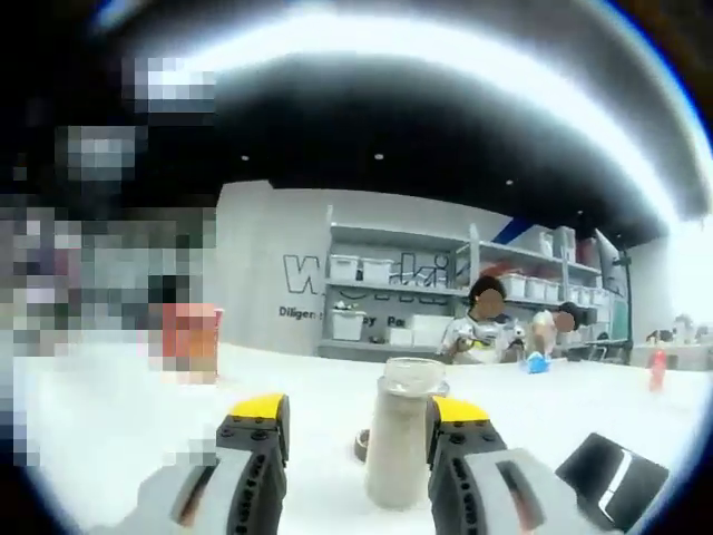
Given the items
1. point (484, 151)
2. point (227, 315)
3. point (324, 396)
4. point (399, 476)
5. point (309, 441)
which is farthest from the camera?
point (227, 315)

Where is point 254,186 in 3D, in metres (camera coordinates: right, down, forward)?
(-1.387, -1.367, 2.734)

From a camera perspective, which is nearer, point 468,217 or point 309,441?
point 309,441

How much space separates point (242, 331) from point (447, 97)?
3191mm

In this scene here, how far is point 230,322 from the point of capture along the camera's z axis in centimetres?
252.6

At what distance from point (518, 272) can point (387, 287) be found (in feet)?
6.850

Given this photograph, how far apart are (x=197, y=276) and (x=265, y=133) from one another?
199.0 cm

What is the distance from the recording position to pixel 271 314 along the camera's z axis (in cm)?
272.2

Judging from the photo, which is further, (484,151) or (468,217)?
(468,217)

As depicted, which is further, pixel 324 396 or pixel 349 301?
pixel 349 301

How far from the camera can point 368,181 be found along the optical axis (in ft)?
8.932

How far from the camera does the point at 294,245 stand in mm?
2823

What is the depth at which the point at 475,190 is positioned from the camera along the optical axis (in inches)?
100.35

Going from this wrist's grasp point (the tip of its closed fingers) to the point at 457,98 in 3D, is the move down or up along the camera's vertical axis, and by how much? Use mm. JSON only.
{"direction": "up", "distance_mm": 1605}

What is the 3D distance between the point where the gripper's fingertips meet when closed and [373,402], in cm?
45.2

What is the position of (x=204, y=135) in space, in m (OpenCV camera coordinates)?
(-1.665, -1.662, 1.739)

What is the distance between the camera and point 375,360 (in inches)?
99.74

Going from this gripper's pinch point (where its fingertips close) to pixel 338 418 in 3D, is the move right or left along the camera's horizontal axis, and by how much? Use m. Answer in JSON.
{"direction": "left", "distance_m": 0.051}

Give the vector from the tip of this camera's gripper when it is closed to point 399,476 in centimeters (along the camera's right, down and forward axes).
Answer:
(2.9, 13.0, 4.9)

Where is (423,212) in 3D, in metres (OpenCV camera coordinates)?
(0.861, -1.000, 2.899)

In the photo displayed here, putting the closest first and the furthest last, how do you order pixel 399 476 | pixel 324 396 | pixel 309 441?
pixel 399 476, pixel 309 441, pixel 324 396

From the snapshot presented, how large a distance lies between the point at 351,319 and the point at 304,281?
0.944 m

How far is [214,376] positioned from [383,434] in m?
0.503

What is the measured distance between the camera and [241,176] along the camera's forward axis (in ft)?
8.584

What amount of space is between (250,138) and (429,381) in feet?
8.885

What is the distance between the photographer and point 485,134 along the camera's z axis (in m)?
1.632

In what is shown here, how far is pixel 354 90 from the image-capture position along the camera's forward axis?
1.414 m
